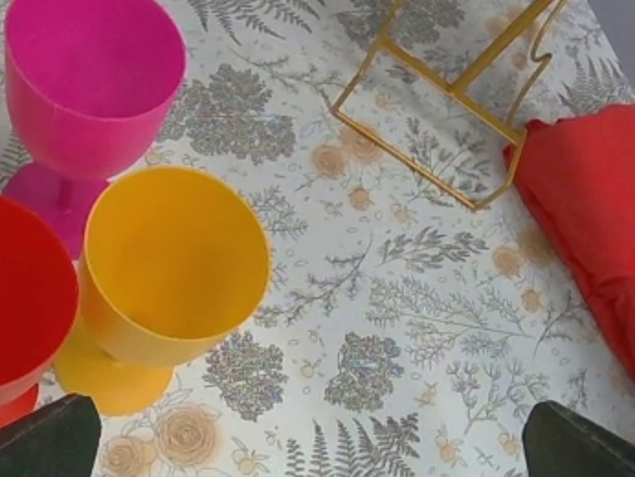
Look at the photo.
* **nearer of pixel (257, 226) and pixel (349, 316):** pixel (257, 226)
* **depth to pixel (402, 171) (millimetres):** 612
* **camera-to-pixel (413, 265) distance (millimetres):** 574
